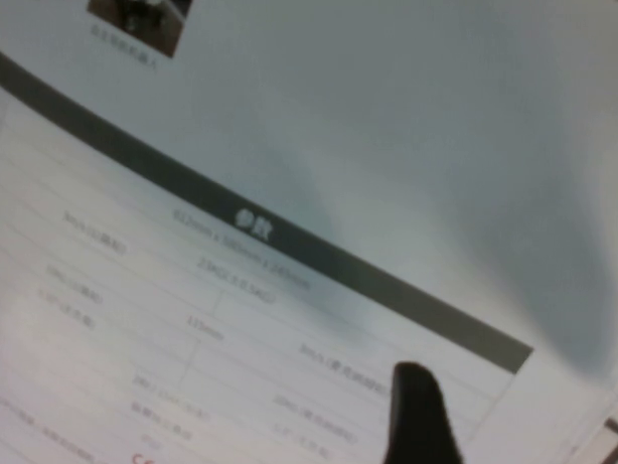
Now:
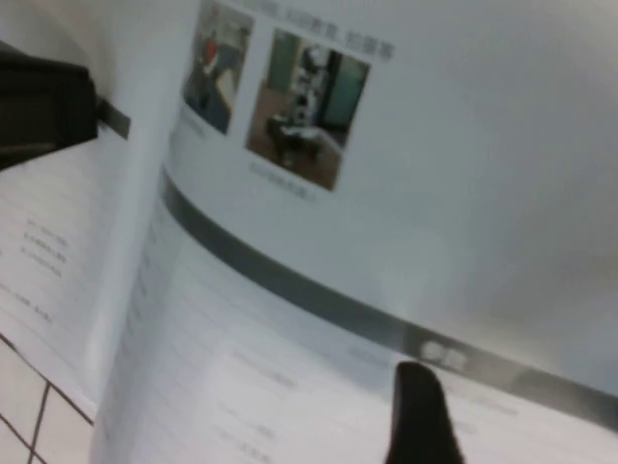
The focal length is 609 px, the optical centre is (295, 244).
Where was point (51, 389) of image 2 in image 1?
out of view
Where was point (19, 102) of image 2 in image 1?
out of view
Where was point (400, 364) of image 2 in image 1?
on the gripper
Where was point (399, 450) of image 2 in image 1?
on the gripper
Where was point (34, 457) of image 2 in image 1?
out of view
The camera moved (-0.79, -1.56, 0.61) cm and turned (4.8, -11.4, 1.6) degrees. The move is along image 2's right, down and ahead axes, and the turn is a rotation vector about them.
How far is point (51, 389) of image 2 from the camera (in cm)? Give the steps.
In image 1: out of view, so can't triangulate
Depth by eye ≈ 23.8 cm
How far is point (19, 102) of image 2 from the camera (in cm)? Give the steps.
In image 1: out of view, so can't triangulate
Depth by eye ≈ 15.8 cm
